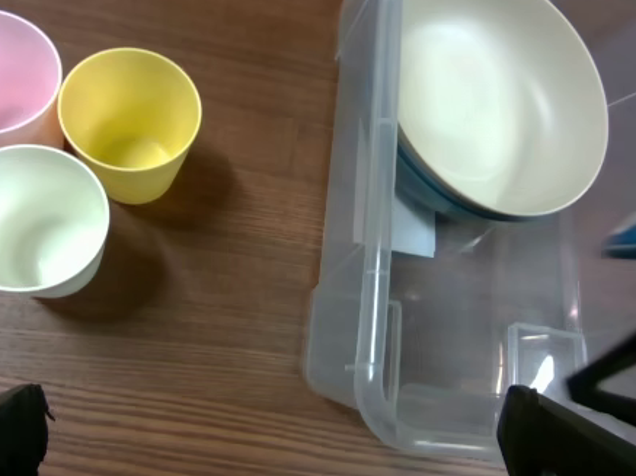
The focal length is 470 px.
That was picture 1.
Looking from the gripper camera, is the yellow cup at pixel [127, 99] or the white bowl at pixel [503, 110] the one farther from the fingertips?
The white bowl.
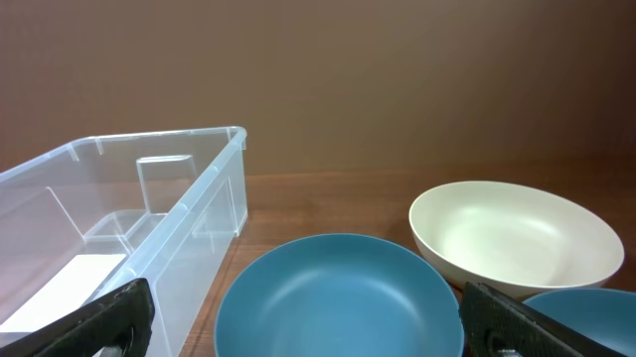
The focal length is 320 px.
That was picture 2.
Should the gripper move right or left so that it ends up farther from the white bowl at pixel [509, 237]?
Left.
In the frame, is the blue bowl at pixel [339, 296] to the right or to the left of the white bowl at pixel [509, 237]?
Left.
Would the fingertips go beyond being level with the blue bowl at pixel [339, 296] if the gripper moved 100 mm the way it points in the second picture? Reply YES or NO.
NO.
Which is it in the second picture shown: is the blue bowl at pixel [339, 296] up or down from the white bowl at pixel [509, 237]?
Down.
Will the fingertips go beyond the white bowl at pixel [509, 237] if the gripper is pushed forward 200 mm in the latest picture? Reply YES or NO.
NO.
